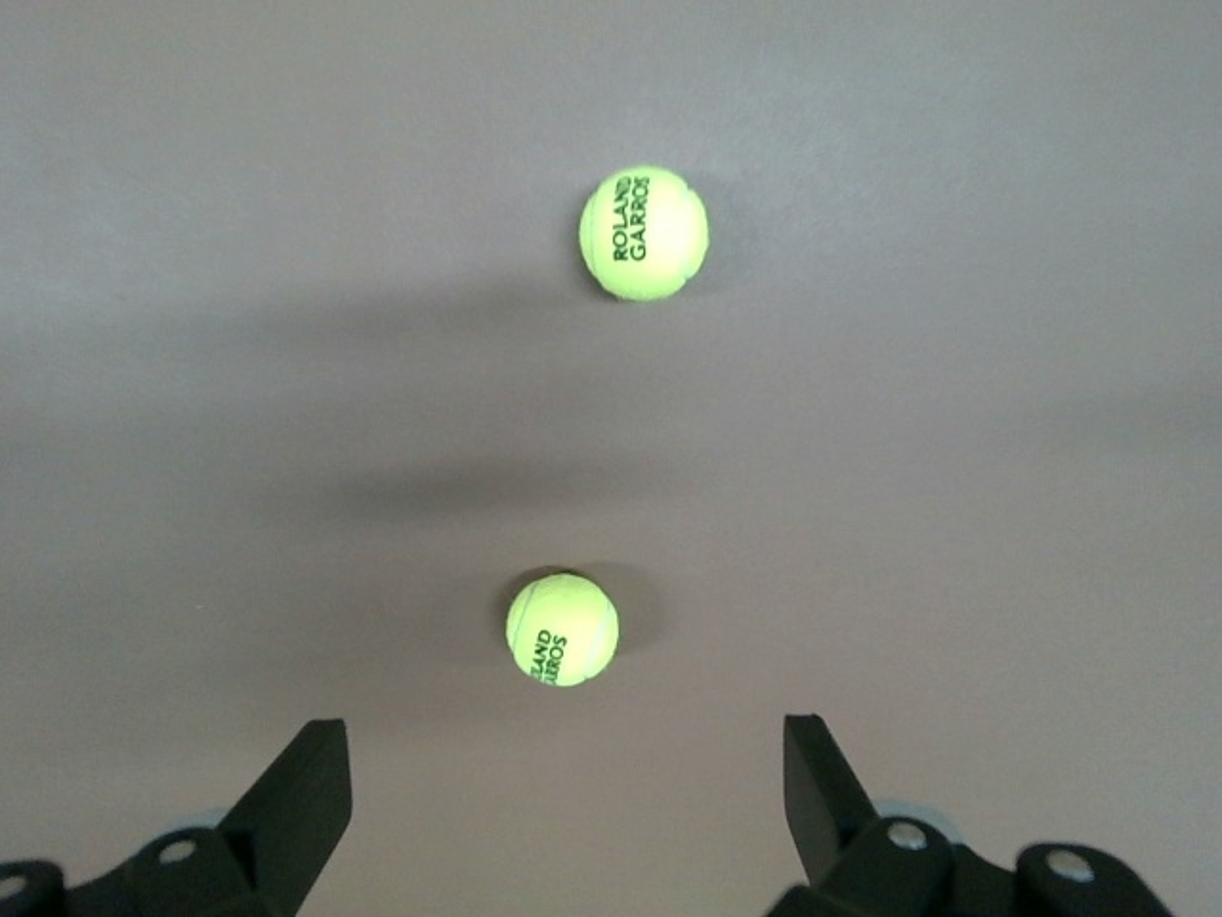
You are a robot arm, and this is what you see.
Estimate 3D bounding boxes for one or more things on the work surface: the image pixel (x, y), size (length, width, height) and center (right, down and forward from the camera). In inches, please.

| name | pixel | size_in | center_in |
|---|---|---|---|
| yellow tennis ball | [562, 629] | [2.4, 2.4, 2.4] | [-1.1, 3.8, 18.1] |

